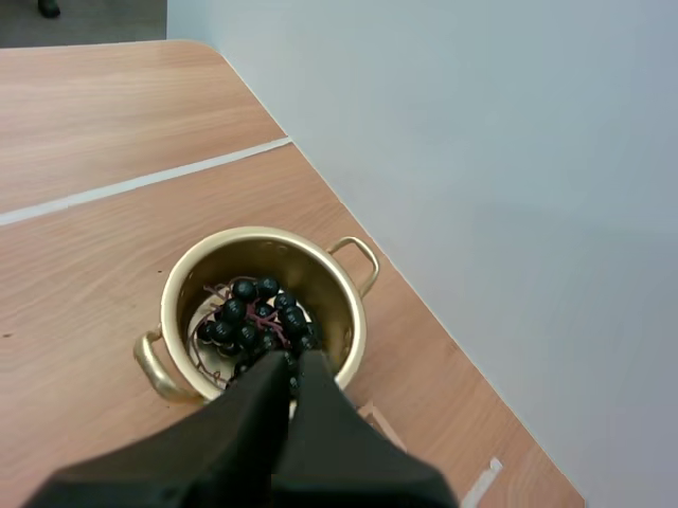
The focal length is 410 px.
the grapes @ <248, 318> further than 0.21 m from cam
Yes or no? Yes
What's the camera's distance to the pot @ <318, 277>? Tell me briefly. 0.376 m from the camera.
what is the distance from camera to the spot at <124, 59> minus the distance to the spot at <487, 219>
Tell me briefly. Approximately 0.129 m.
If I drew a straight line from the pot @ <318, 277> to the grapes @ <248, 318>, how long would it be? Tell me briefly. ~0.076 m
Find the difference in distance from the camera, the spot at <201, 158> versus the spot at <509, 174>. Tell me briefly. Roughly 0.124 m.
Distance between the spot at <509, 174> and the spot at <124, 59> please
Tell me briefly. Best guess: 0.482 m.
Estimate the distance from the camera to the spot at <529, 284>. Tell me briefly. I'd say 0.379 m.
